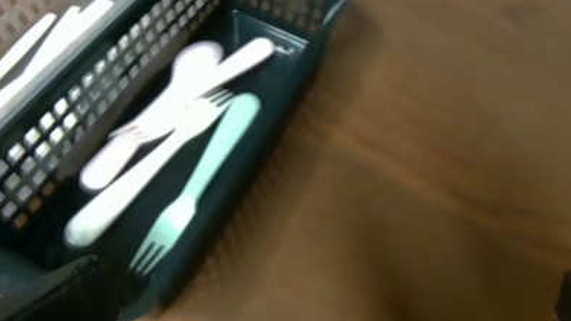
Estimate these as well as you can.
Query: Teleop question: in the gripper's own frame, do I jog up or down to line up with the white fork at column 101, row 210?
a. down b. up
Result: a
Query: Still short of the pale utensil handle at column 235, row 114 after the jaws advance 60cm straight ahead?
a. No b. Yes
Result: a
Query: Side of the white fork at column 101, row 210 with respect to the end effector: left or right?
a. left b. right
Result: a
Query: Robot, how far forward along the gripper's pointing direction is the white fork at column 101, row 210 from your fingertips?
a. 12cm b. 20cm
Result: b
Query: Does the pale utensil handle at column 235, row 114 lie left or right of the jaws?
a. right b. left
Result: b
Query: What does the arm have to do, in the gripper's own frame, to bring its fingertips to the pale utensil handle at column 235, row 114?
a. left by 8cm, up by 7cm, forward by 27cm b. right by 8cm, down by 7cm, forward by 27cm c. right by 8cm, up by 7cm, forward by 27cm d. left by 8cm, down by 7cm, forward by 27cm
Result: d
